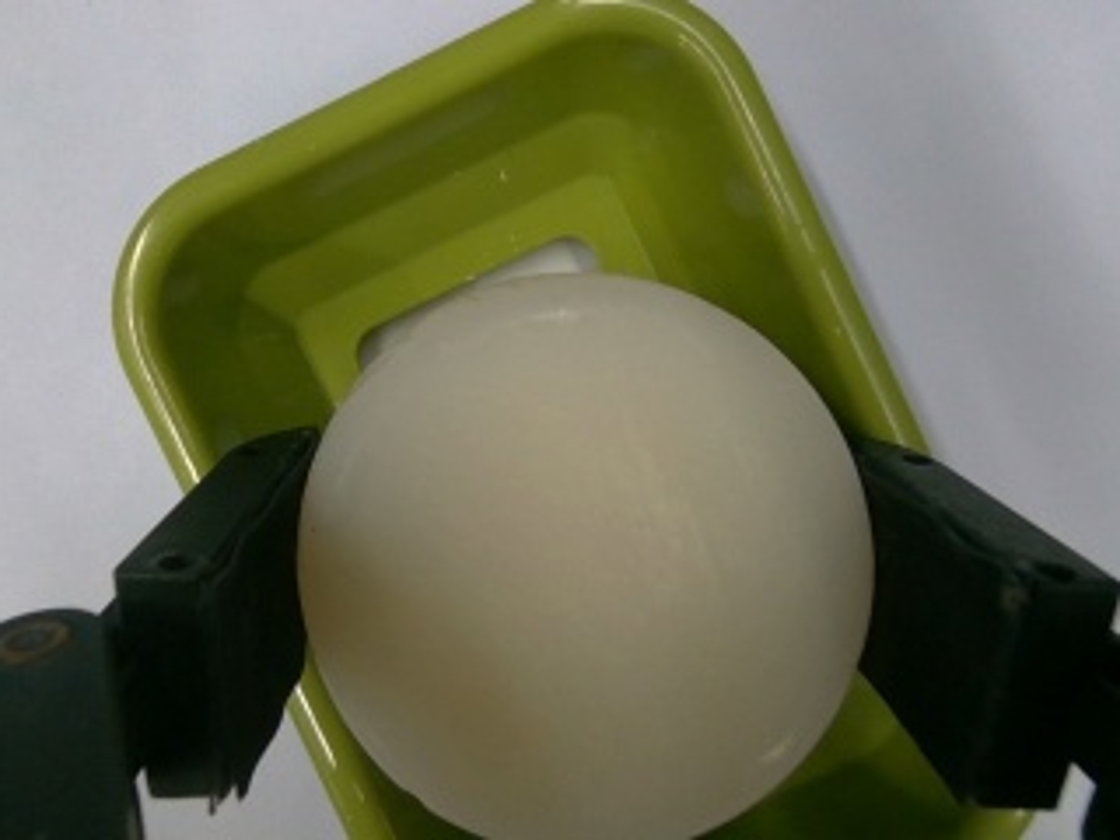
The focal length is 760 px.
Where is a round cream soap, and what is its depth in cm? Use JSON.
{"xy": [586, 551], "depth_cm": 7.1}
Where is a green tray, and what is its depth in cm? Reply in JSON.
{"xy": [575, 134], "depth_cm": 11.9}
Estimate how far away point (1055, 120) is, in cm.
12.6
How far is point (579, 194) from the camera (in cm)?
12.4
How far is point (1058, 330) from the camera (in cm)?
12.8
